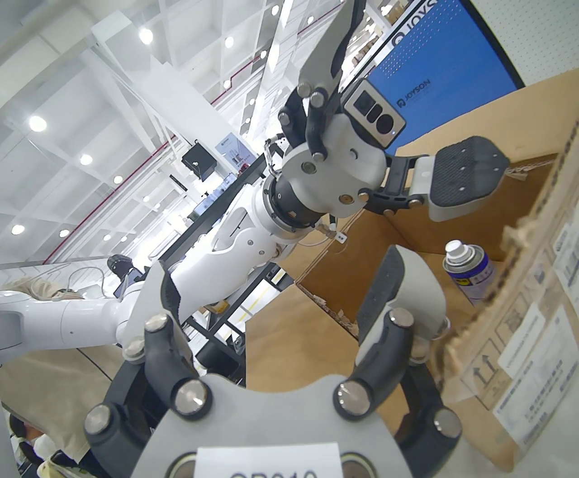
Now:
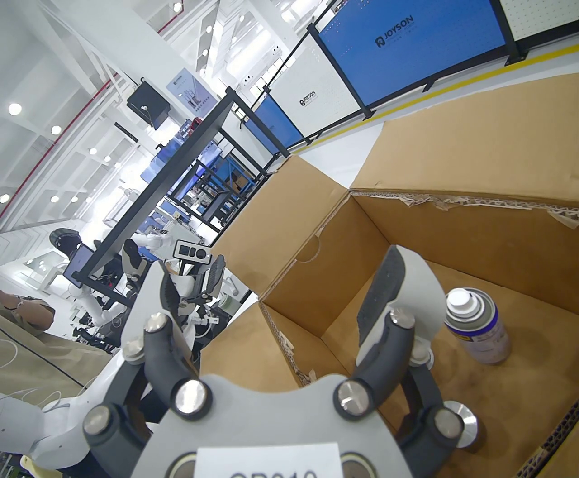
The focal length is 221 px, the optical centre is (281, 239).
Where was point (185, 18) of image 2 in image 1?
[232, 93]
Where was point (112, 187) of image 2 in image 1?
[158, 230]
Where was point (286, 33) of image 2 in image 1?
hidden
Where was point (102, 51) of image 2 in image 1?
[165, 118]
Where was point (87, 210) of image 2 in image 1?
[134, 249]
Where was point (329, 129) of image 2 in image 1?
hidden
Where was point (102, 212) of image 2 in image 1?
[147, 251]
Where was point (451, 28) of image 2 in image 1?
[464, 86]
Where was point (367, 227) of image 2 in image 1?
[386, 230]
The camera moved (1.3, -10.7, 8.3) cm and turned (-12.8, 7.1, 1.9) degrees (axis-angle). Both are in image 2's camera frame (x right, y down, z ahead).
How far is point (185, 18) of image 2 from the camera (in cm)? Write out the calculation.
In image 1: (232, 93)
Lens distortion: too large to triangulate
Depth by eye ≈ 372.4 cm
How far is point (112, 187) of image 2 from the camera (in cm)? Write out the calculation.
In image 1: (158, 230)
Lens distortion: small
Without the rotation = (158, 230) rotated by (12.8, -7.1, -1.9) degrees = (113, 181)
Disparity in y = 181 - 187 = -6 px, too small to triangulate
Depth by eye ≈ 472.1 cm
